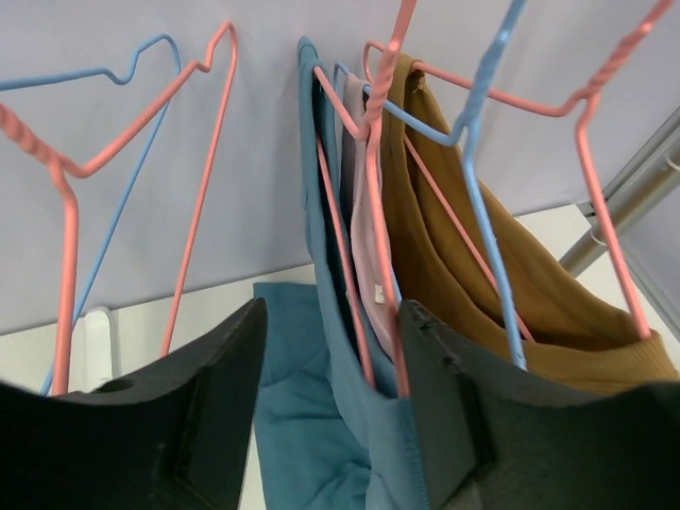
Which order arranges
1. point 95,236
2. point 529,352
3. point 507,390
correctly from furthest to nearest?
point 95,236, point 529,352, point 507,390

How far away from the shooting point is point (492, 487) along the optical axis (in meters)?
0.066

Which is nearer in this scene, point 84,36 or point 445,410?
point 445,410

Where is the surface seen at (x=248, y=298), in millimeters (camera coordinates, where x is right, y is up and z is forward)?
(-133, -56, 590)

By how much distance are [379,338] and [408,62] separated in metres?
0.185

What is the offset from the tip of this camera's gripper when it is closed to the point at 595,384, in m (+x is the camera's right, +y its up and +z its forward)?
(0.120, -0.039, 0.041)

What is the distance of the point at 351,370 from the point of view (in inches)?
10.42

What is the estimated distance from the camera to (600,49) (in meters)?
0.439

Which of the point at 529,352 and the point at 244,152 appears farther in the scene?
the point at 244,152

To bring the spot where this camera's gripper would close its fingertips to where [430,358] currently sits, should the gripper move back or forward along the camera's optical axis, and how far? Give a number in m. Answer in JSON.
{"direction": "back", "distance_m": 0.050}

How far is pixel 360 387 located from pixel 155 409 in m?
0.189

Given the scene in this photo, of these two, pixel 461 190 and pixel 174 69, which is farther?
pixel 174 69

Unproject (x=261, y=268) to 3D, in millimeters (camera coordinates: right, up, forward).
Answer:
(-115, -14, 598)

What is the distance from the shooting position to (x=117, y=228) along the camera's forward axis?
0.442m

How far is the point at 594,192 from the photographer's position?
172mm

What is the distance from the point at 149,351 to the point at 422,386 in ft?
1.699

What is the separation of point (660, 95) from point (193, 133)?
0.592 metres

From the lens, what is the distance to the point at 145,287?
549mm

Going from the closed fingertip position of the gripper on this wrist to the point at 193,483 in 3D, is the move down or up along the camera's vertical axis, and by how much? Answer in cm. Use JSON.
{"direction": "down", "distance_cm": 2.0}

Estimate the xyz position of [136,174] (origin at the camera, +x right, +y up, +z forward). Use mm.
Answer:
(-193, 79, 387)

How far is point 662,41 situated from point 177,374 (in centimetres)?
60.6

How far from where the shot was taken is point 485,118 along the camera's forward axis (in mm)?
475

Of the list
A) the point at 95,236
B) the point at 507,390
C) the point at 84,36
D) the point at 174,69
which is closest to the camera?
the point at 507,390

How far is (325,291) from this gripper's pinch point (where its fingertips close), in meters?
0.185

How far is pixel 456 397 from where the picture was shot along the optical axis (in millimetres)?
78

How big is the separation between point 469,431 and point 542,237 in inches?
27.30

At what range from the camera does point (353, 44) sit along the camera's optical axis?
1.123ft
